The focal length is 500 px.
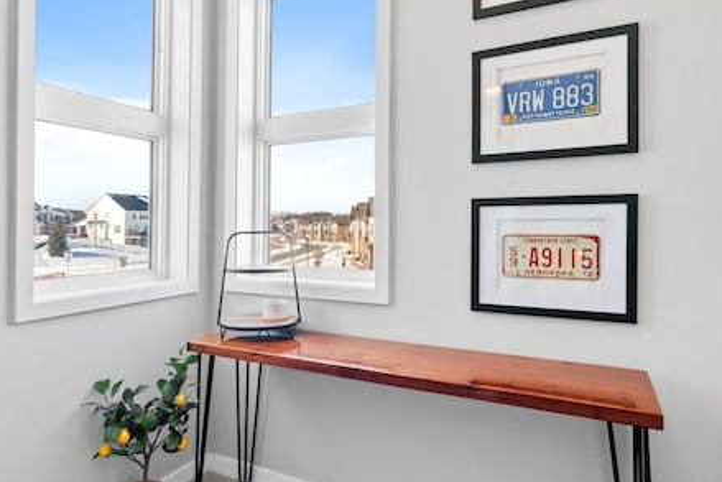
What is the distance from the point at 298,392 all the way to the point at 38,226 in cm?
115

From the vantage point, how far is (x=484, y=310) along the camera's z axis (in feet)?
5.54

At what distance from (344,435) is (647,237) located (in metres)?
1.26

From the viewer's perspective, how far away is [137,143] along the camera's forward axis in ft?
6.74

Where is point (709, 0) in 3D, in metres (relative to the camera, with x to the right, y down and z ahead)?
(0.95, -0.66, 1.40)

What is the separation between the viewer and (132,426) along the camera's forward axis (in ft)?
5.61

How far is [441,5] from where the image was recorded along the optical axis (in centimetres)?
174

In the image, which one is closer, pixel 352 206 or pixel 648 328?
pixel 648 328

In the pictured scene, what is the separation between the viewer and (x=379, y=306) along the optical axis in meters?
1.87

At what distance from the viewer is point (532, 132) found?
1.62 meters

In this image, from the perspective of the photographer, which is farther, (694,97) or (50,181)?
(50,181)

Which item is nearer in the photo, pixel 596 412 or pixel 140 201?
pixel 596 412

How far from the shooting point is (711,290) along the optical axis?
142 centimetres

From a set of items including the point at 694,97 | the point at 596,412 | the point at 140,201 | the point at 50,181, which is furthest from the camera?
the point at 140,201

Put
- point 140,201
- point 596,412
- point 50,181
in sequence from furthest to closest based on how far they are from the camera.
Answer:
point 140,201
point 50,181
point 596,412

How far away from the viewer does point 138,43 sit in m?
2.06

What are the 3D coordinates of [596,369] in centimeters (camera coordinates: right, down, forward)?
(68, 37, 151)

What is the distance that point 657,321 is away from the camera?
148cm

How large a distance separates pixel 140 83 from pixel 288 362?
1355mm

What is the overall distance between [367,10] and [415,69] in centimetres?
46

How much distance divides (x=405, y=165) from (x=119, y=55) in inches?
49.2

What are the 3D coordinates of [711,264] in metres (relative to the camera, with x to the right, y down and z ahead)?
(0.95, 0.06, 1.41)

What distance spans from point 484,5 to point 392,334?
118cm
